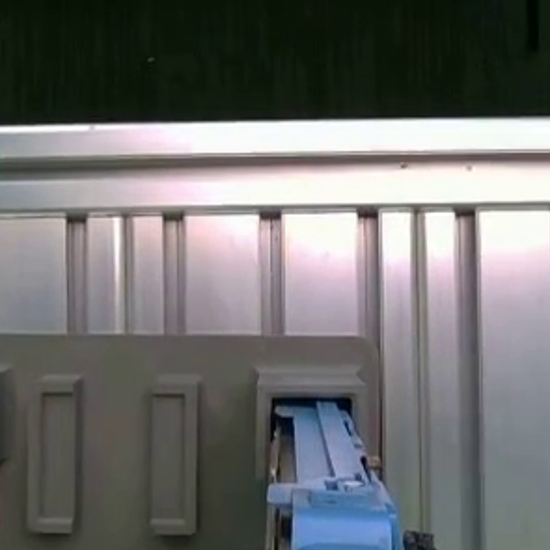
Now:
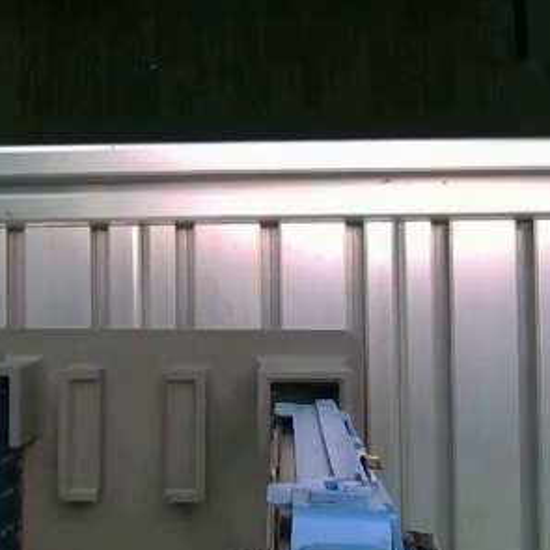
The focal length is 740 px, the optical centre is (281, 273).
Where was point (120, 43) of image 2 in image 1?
[116, 34]
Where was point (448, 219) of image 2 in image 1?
[474, 209]
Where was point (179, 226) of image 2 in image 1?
[168, 217]
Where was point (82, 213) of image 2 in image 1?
[57, 203]
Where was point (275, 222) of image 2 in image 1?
[276, 213]
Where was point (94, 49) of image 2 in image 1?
[89, 40]
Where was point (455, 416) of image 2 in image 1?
[483, 435]
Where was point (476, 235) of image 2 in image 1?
[506, 228]
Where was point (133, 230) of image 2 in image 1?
[115, 222]
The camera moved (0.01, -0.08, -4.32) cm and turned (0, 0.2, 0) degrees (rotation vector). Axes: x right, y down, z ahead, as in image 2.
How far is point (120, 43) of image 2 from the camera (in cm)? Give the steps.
In image 1: (116, 34)
Lens distortion: small
Without the rotation = (116, 34) rotated by (0, -0.2, 0) degrees = (113, 34)
Disparity in y = 34 - 43 = -9 px, too small to triangulate
Depth by eye: about 116.8 cm
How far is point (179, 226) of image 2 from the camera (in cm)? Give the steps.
In image 1: (168, 217)
Lens distortion: small
Without the rotation = (168, 217) rotated by (0, -0.2, 0) degrees = (165, 217)
Disparity in x = 165 - 179 = -14 px
Pixels from centre = 165 - 281 = -116 px
Depth = (focal length * move right - pixels from centre * move ahead) / disparity = (740 * 0.01 - (-116) * (-4.32)) / (-14) = (7.4 - 501.12) / (-14) = -493.72 / (-14) = 35.3 cm
